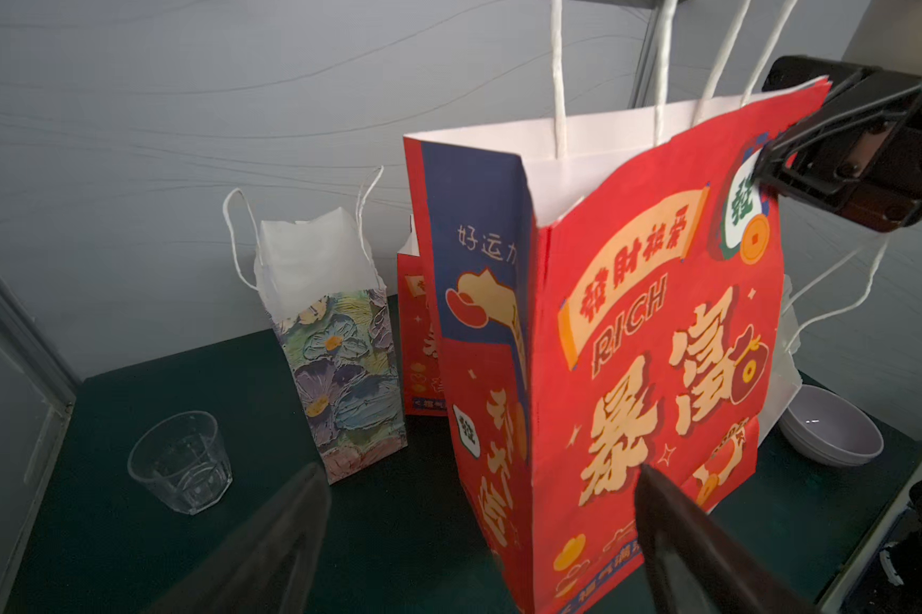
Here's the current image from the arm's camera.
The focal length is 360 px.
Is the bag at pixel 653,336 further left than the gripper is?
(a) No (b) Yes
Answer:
(a)
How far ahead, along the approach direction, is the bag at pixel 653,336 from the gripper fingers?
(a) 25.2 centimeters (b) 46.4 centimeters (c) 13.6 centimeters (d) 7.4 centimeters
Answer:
(d)
